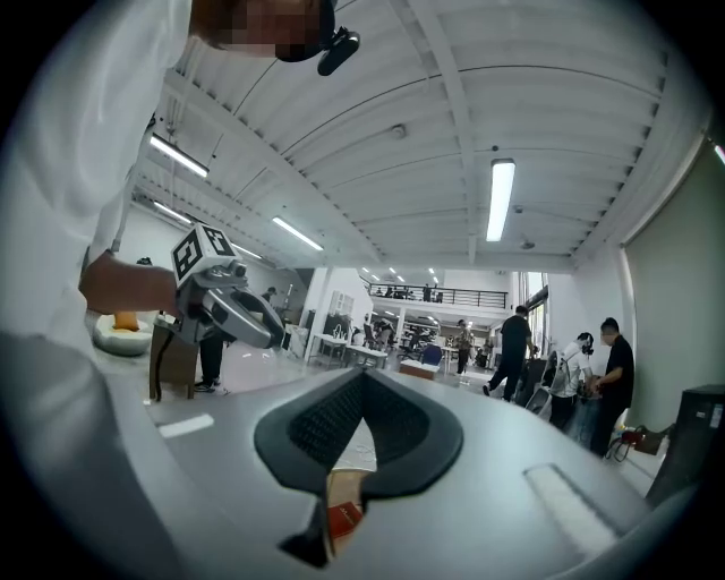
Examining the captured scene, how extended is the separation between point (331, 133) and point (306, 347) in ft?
14.535

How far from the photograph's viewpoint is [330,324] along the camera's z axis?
4336mm

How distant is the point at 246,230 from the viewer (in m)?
4.111

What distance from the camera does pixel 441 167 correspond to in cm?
147.1

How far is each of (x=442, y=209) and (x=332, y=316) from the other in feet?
11.554

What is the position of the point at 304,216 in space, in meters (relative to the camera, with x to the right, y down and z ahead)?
(-1.156, -1.296, 3.018)

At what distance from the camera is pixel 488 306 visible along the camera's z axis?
5.576 metres

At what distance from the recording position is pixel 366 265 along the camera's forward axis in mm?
4104

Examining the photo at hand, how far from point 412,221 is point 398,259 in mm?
1288

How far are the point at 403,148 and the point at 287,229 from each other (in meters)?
2.344

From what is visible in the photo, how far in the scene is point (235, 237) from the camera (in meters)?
4.359

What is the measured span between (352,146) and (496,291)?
21.672ft

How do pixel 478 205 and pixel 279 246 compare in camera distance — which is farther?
pixel 279 246

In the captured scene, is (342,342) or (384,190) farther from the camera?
(342,342)

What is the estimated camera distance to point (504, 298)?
5397mm

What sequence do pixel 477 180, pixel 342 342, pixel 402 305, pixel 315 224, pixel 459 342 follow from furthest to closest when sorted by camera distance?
pixel 402 305 > pixel 459 342 > pixel 342 342 > pixel 315 224 > pixel 477 180

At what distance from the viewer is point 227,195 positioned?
262.0 centimetres

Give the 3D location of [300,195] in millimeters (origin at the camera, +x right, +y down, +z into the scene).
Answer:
(-946, -1321, 2261)

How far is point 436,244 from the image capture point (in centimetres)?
293.6

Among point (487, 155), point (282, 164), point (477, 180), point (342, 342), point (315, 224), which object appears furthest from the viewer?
point (342, 342)

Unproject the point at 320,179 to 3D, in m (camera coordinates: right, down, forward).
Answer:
(-0.600, -1.407, 2.029)

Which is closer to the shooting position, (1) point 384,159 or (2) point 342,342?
(1) point 384,159

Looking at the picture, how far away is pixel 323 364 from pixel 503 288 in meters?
6.661
